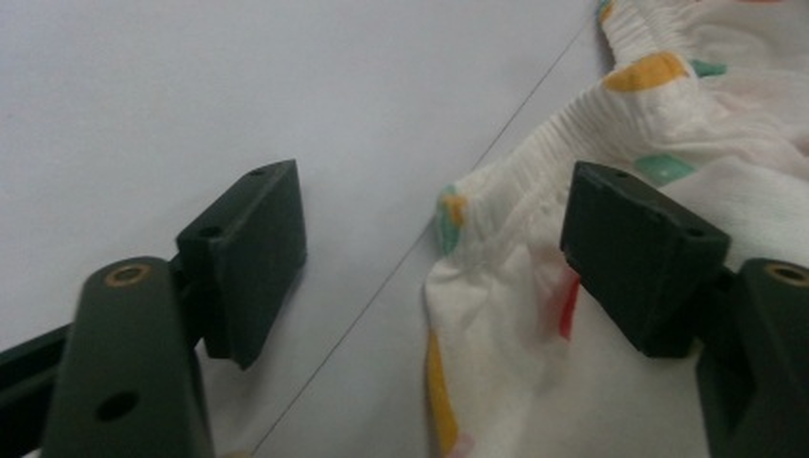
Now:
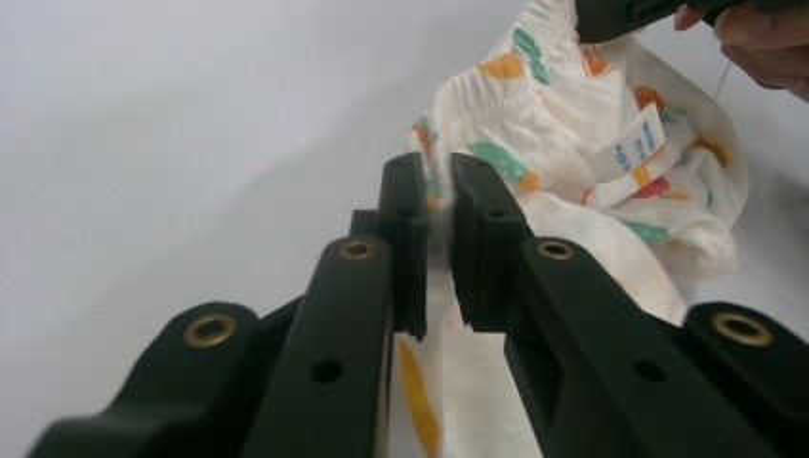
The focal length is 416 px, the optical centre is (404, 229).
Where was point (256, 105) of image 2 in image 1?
[120, 28]
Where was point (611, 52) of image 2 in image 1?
moved
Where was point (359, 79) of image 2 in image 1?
out of view
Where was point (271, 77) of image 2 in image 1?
out of view
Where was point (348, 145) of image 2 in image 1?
[279, 89]
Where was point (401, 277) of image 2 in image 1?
on the gripper
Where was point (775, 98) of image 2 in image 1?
out of view
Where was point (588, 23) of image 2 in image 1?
moved
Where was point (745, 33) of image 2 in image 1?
out of view
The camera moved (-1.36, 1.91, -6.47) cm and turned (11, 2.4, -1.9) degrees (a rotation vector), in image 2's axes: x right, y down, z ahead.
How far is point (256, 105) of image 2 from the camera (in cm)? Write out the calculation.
In image 1: (120, 28)
Lens distortion: small
Without the rotation = (120, 28) rotated by (-11, -2.4, 1.9) degrees = (121, 106)
Shift in x = 121 - 256 = -135 px
Pixels from centre = 121 - 404 = -283 px
Depth = (focal length × move right - pixels from centre × move ahead) / shift = (416 × (-1.36) - (-283) × (-6.47)) / (-135) = (-565.76 - 1831.01) / (-135) = -2396.77 / (-135) = 17.8 cm
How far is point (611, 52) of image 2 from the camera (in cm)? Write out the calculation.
In image 1: it moved, so can't triangulate
Estimated depth ≈ 18.0 cm
